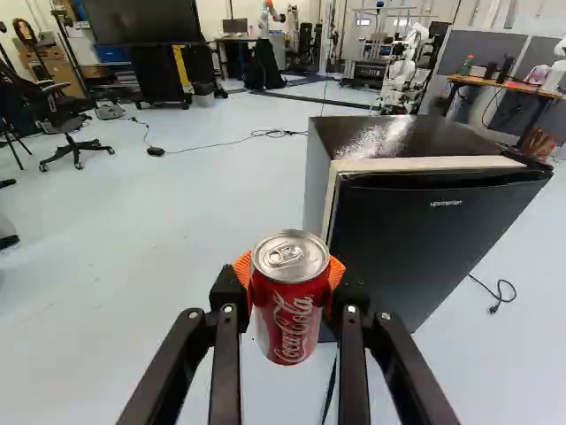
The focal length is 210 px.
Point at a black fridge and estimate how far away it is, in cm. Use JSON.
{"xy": [411, 197], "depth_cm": 44.6}
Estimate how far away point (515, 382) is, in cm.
81.5
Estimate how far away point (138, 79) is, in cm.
344.4
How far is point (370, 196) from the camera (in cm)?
44.0
